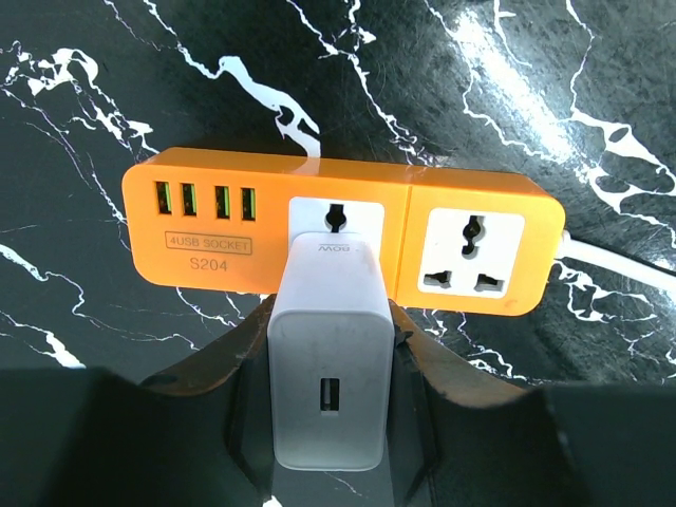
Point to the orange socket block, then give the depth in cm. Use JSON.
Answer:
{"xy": [211, 231], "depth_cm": 15.0}

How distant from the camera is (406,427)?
0.326 feet

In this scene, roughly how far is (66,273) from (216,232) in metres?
0.103

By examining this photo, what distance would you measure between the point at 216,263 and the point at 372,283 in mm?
69

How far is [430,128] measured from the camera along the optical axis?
162 millimetres

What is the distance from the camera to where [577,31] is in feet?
0.477

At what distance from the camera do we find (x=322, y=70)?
0.156 m

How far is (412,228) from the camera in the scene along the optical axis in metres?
0.146

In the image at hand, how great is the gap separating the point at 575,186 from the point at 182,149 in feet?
0.525

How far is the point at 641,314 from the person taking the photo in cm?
19.0

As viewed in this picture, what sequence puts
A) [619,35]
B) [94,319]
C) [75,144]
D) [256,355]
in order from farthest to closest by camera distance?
[94,319] > [75,144] > [619,35] > [256,355]

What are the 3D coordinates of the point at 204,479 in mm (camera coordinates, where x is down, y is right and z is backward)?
(35, -21, -64)

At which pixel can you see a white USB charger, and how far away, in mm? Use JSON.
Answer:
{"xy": [327, 359], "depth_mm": 105}

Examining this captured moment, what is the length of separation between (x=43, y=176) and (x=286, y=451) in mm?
161

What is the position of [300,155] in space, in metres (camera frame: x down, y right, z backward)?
(-0.042, -0.016, -0.169)

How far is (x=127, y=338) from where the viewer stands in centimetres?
21.4

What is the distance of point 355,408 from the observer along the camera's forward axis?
0.110 meters

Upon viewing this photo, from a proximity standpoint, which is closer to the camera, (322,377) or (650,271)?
(322,377)

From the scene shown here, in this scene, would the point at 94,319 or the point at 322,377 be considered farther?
the point at 94,319
